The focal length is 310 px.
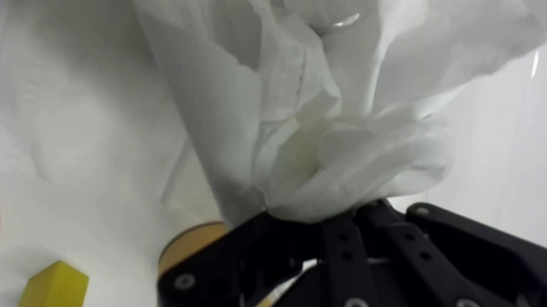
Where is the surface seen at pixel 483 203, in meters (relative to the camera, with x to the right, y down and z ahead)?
(0.249, 0.058, 0.375)

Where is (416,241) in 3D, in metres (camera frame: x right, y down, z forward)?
(0.043, 0.026, 0.095)

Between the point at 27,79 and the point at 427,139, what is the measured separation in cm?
19.9

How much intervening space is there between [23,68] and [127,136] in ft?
0.202

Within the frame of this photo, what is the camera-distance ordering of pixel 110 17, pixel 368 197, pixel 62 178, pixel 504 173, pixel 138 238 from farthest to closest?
pixel 504 173, pixel 138 238, pixel 62 178, pixel 110 17, pixel 368 197

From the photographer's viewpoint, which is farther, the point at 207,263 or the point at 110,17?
the point at 110,17

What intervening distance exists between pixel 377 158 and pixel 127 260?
8.71 inches

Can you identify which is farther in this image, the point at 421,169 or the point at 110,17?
the point at 110,17

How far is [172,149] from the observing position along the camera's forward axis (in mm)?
213

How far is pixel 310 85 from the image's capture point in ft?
0.442

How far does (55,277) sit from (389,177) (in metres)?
0.236

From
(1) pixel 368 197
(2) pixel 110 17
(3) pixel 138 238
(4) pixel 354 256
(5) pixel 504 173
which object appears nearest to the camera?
(4) pixel 354 256

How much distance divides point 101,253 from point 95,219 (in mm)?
34

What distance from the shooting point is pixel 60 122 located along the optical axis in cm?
18.3

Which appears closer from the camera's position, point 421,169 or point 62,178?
point 421,169

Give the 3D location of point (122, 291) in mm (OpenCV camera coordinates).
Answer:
(-130, 116, 266)

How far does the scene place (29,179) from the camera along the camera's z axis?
0.640 feet

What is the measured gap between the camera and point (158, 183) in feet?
0.731

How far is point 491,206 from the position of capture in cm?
38.3

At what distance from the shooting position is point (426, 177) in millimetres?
126

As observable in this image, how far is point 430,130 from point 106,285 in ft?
0.876

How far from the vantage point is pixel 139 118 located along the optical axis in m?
0.195

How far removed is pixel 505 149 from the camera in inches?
13.17
